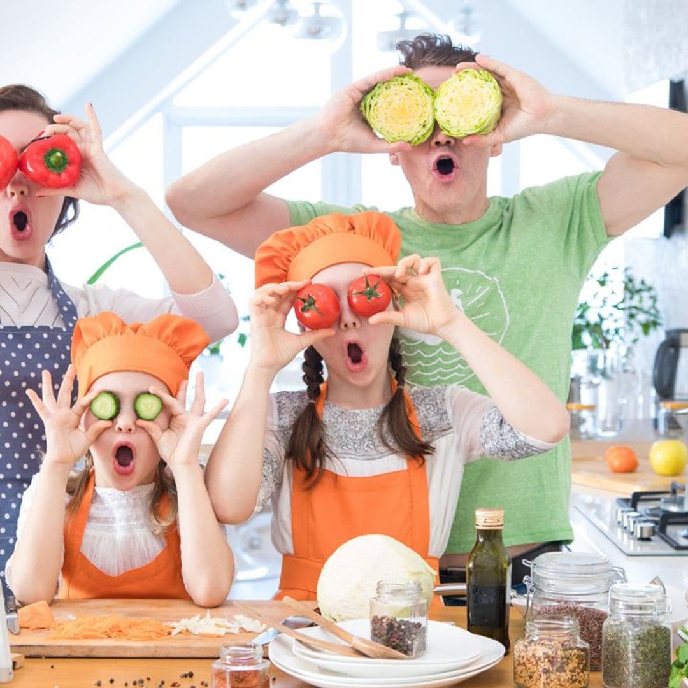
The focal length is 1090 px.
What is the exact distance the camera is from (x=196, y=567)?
177 centimetres

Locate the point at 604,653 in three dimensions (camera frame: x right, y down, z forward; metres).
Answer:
(0.33, 0.39, 1.37)

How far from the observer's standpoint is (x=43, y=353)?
205 centimetres

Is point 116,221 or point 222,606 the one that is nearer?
point 222,606

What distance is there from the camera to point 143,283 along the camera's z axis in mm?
8203

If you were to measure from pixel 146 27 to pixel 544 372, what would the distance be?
664cm

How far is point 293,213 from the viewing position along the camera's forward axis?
2.21 metres

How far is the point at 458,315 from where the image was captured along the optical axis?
184 cm

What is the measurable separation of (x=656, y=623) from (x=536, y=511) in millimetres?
754

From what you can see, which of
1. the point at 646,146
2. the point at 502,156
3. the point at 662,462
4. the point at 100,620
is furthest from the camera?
the point at 502,156

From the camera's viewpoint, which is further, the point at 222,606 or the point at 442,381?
the point at 442,381

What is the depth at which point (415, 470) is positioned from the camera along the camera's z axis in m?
1.93

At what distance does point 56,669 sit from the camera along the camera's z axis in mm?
1479

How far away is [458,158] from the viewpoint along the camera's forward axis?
6.70 ft

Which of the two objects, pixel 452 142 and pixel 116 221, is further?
pixel 116 221

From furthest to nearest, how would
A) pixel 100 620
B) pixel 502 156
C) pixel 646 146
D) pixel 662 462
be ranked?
1. pixel 502 156
2. pixel 662 462
3. pixel 646 146
4. pixel 100 620

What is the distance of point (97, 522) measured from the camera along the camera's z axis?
1934 millimetres

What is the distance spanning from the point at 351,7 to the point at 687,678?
766 cm

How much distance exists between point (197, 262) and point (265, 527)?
3.78m

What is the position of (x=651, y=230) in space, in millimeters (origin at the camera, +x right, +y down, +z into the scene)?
(1408, -521, 4977)

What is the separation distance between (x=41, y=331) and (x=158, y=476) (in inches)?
14.5

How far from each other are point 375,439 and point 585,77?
6.64m

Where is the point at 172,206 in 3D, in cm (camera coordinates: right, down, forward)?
(-34, -27, 214)
